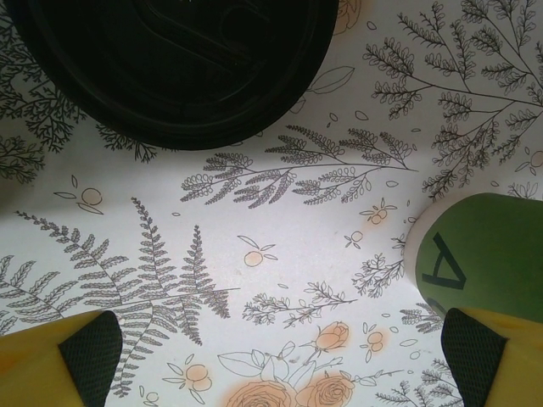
Measured sideways from the fingers, the position of the black lid at (178,74) is 36 mm to the left.
The forward offset of the black lid at (178,74) from the gripper's fingertips along the approach axis is 54 mm.
The vertical component of the black lid at (178,74)'s offset from the gripper axis, in the wrist image, is 62 mm up.
